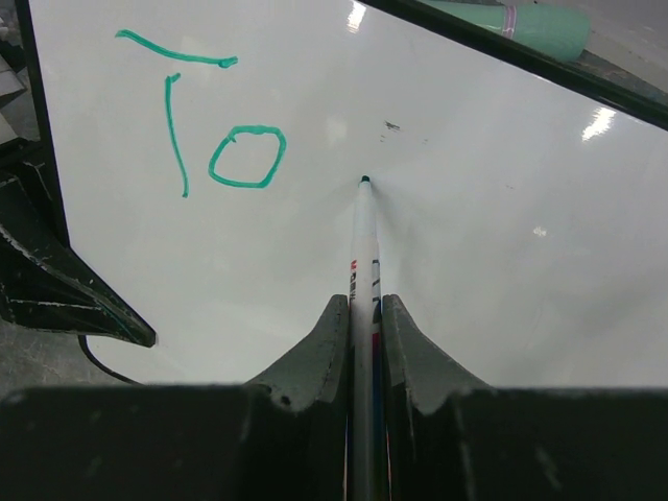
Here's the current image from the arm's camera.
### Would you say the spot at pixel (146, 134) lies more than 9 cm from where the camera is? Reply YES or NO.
YES

